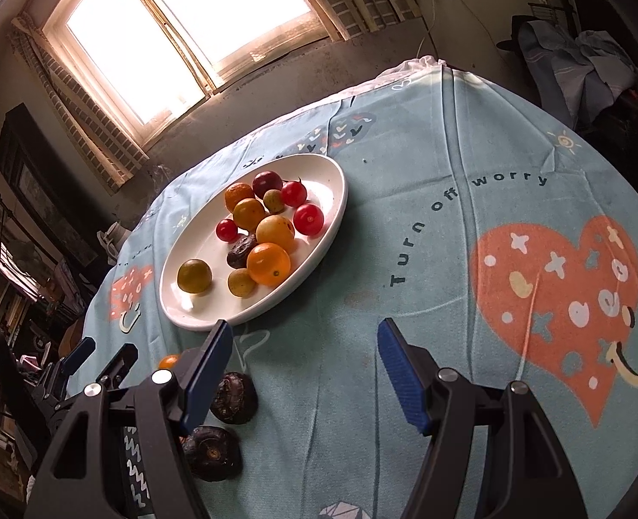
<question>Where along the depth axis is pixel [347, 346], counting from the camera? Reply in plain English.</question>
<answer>I'd estimate 171 millimeters.</answer>
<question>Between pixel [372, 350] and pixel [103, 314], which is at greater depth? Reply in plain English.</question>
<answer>That's pixel [103, 314].</answer>
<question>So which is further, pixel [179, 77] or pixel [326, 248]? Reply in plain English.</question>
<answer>It's pixel [179, 77].</answer>
